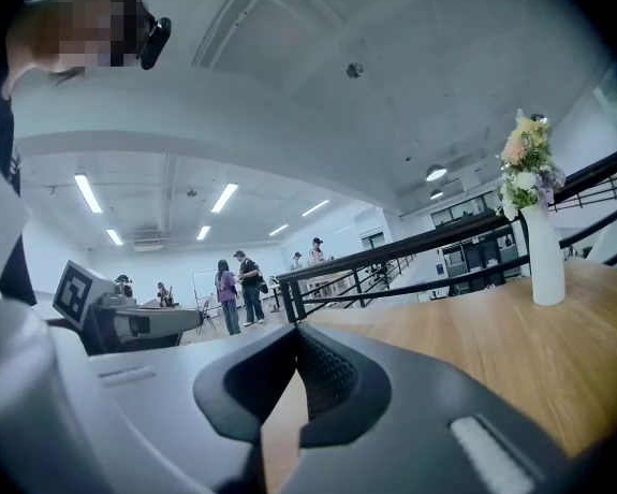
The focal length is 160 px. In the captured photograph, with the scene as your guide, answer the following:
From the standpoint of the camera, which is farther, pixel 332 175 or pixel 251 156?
pixel 332 175

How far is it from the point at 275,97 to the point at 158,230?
17.374 ft

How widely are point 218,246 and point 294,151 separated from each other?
506.6cm

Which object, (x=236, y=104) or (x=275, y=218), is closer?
(x=236, y=104)

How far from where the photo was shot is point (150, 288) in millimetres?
3764

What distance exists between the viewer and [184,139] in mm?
927

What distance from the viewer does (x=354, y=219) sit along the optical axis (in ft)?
17.209

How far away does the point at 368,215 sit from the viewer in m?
5.258

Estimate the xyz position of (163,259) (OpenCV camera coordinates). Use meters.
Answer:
(-4.777, 0.427, 4.215)

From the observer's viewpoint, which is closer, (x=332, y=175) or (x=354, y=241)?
(x=332, y=175)

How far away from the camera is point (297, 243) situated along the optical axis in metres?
5.789

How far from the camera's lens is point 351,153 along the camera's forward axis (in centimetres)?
309.3

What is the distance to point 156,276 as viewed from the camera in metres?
3.964

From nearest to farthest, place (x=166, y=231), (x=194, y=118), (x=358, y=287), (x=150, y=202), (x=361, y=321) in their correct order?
1. (x=361, y=321)
2. (x=194, y=118)
3. (x=358, y=287)
4. (x=150, y=202)
5. (x=166, y=231)

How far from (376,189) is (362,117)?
1730mm

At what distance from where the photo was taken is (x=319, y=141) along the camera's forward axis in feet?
7.591

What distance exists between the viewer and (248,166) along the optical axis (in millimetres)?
1557

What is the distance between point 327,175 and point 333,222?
332.5 centimetres

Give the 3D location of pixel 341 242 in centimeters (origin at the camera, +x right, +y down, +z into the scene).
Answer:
(110.4, -16.0, 532.5)

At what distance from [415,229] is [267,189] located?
5662mm

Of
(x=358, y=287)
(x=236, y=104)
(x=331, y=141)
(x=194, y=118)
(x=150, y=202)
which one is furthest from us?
(x=150, y=202)

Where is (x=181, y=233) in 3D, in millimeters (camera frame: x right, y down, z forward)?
(-4367, -458, 4679)

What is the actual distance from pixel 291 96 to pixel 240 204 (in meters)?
3.118
